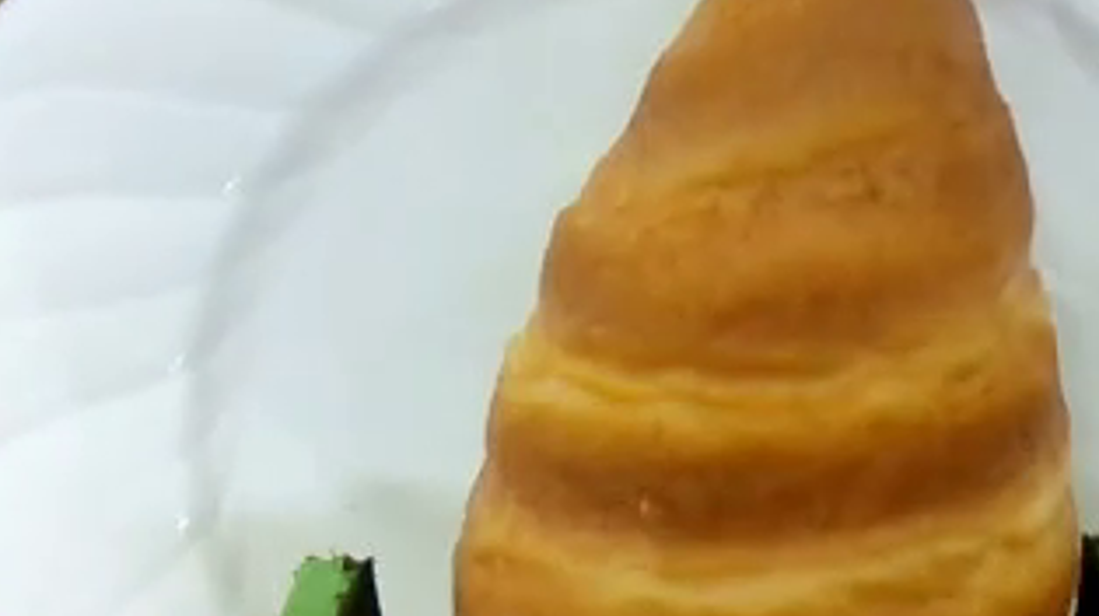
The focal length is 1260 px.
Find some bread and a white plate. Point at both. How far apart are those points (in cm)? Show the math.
Bread: pixel (771, 547), depth ≈ 11.6 cm
White plate: pixel (334, 22), depth ≈ 13.6 cm
Gap in the image plane ≈ 7.1 cm
Depth gap = 13.6 − 11.6 = 2.0 cm
Straight-line distance = √(gap in the image plane² + depth gap²) = √(7.1² + 2.0²) = 7.4 cm
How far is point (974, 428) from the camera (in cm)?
11.7
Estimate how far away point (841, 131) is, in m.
0.116
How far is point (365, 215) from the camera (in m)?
0.144
